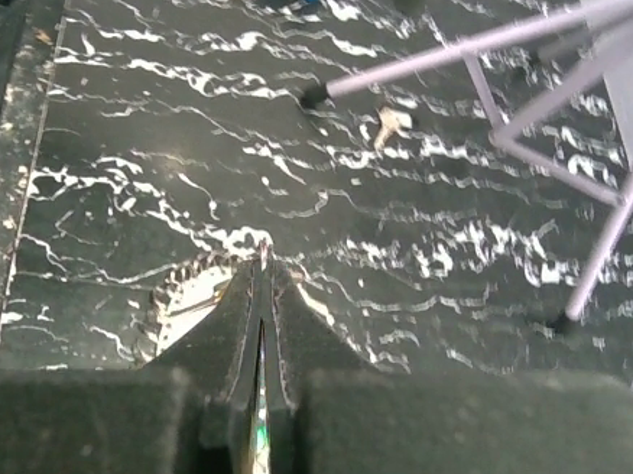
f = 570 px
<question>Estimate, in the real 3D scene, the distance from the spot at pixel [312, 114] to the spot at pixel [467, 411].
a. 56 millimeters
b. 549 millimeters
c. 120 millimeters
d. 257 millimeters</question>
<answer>b.</answer>
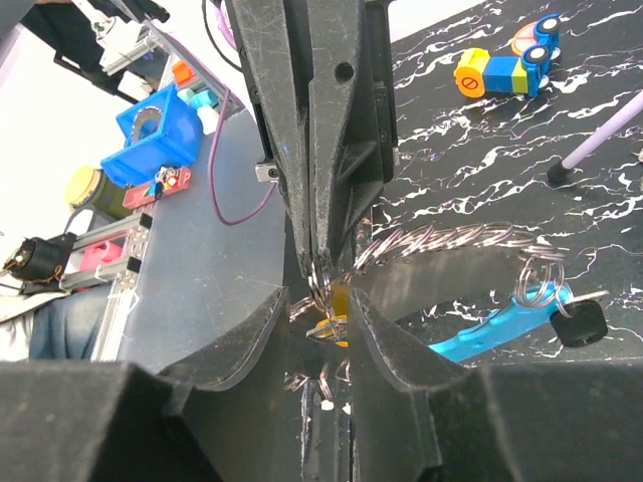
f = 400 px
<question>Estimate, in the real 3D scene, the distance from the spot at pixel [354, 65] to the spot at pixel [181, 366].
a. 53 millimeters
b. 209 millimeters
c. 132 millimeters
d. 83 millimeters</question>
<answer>c.</answer>
